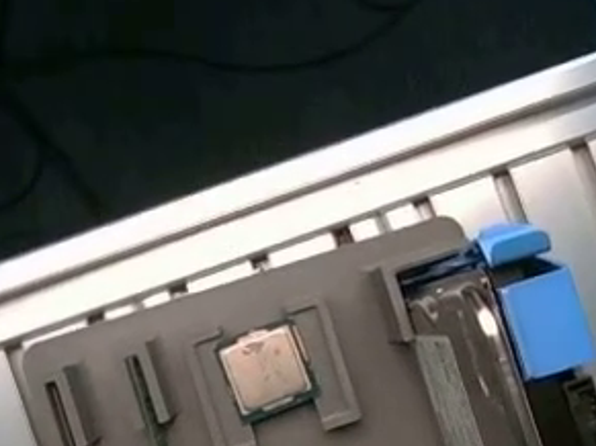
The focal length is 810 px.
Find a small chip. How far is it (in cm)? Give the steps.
Pixel: (267, 369)
Endpoints: (252, 330), (282, 409)
Apparent size = √((282 − 252)² + (409 − 330)²) = 85 px
Actual size ≈ 3.7 cm
Distance = focal length × actual size / apparent size = 810 × 3.7 / 85 = 35.3 cm
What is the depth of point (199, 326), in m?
0.364
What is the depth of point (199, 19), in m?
1.206
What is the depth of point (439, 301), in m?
0.272
